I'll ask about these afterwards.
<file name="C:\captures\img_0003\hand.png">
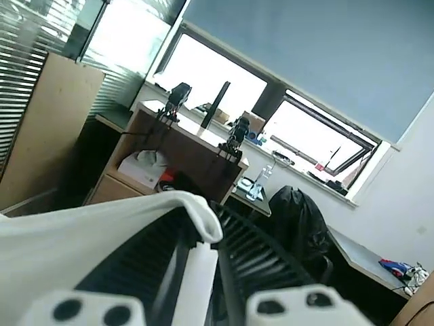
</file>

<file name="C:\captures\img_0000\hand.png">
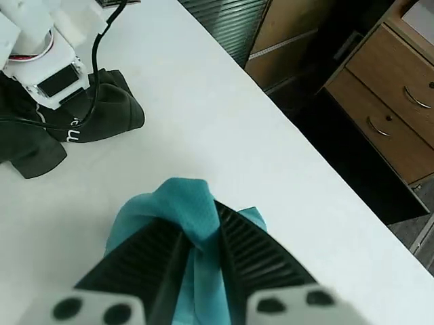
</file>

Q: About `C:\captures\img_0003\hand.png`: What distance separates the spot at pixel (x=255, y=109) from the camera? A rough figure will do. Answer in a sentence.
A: The depth is 249 centimetres.
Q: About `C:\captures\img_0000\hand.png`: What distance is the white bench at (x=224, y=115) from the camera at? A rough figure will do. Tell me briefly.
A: About 46 centimetres from the camera.
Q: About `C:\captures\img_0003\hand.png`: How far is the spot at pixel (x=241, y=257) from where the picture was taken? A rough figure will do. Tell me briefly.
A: Estimated at 10 centimetres.
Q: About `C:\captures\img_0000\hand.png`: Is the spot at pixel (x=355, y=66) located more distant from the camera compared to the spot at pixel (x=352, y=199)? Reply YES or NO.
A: YES
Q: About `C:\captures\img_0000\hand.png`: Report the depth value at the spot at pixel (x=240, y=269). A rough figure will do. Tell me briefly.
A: Somewhere near 9 centimetres.
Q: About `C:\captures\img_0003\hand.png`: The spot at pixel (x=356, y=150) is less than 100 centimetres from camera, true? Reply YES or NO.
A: NO
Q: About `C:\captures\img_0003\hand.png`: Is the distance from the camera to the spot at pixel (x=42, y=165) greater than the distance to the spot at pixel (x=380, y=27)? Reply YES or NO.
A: NO
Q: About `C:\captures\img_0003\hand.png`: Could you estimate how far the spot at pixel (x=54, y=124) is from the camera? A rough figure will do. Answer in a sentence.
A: I'd say 157 centimetres.
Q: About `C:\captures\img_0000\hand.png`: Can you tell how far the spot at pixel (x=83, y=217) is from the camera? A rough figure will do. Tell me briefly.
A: Around 34 centimetres.
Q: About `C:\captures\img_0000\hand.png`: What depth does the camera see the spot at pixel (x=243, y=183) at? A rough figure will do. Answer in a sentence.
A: I'd say 41 centimetres.
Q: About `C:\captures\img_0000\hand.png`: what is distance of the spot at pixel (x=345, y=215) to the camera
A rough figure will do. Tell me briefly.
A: Roughly 44 centimetres from the viewpoint.
